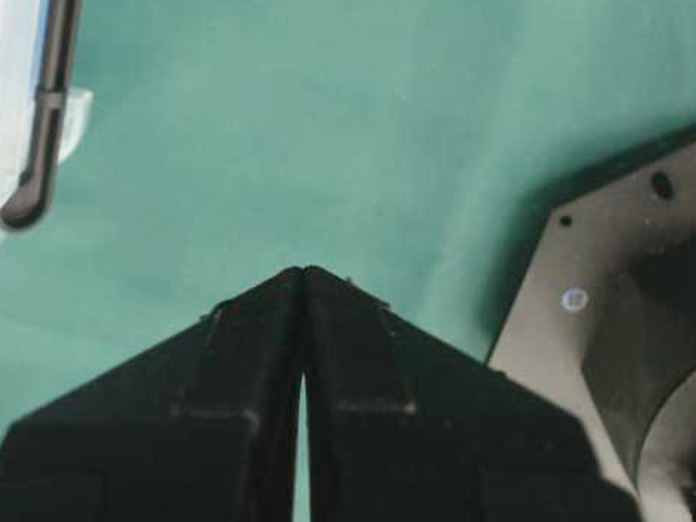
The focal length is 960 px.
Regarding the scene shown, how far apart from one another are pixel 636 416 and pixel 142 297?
0.758 ft

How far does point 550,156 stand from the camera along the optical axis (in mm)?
424

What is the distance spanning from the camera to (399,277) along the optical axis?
0.45 m

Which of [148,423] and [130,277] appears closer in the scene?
[148,423]

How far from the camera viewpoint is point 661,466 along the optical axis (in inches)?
15.55

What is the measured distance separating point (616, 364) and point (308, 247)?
0.15 m

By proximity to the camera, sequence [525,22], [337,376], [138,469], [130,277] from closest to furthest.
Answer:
[138,469] < [337,376] < [525,22] < [130,277]

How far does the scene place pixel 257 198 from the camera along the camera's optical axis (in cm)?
43.6

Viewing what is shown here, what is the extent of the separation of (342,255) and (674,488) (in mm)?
173

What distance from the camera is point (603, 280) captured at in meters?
0.42

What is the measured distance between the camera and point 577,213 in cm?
40.8

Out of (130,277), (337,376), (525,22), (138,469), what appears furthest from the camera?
(130,277)

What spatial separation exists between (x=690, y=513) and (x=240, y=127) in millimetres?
248

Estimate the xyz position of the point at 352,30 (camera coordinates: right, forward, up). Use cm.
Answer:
(0.1, 40.2, 9.6)

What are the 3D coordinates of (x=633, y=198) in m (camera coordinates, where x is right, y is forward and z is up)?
(0.116, 0.399, 0.025)

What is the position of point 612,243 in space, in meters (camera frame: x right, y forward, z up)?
(0.111, 0.411, 0.008)

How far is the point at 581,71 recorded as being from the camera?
0.41 meters

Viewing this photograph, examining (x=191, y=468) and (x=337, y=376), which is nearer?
(x=191, y=468)

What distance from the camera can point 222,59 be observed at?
0.41 meters

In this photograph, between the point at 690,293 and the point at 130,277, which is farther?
the point at 130,277

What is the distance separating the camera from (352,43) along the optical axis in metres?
0.40

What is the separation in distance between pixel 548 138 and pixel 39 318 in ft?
0.84
